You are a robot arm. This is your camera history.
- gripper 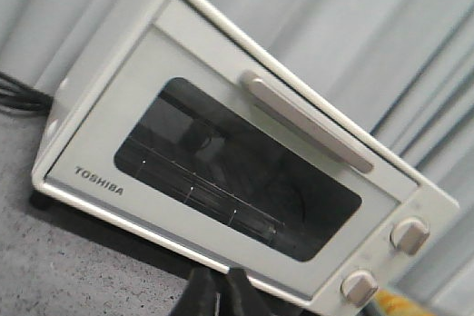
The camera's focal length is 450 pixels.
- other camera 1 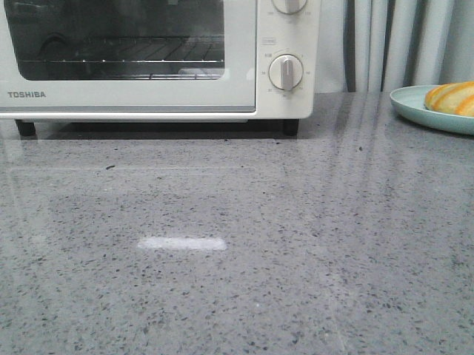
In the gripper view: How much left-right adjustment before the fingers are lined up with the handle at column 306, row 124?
Right 0.069 meters.
